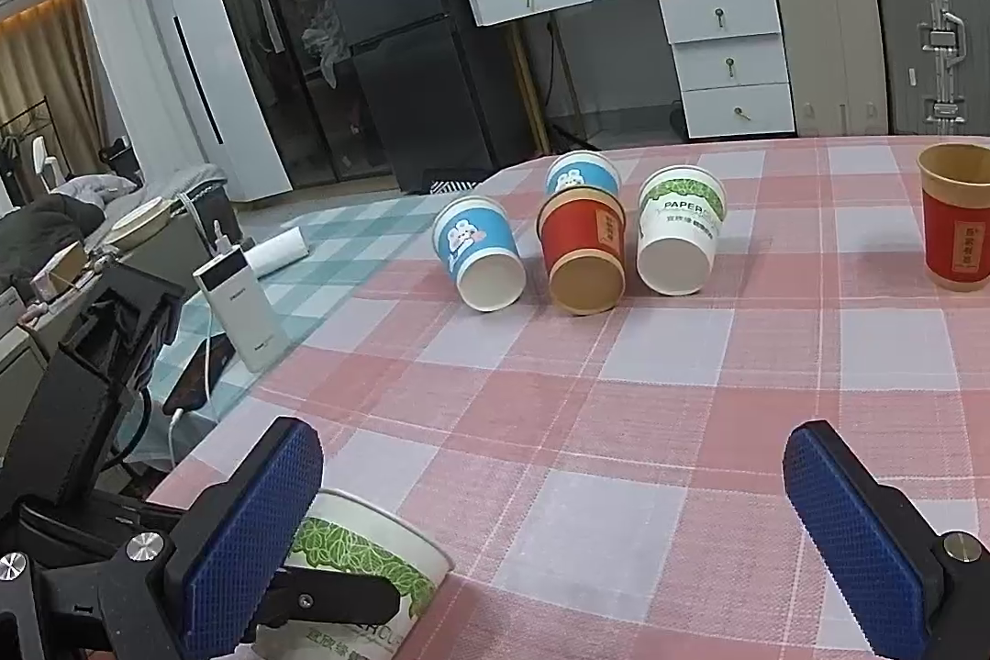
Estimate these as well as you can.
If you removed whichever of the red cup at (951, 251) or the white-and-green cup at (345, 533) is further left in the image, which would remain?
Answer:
the red cup
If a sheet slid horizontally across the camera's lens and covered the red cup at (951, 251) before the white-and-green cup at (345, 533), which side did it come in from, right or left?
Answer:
right
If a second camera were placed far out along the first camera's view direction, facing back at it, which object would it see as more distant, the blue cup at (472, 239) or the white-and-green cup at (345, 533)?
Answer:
the white-and-green cup
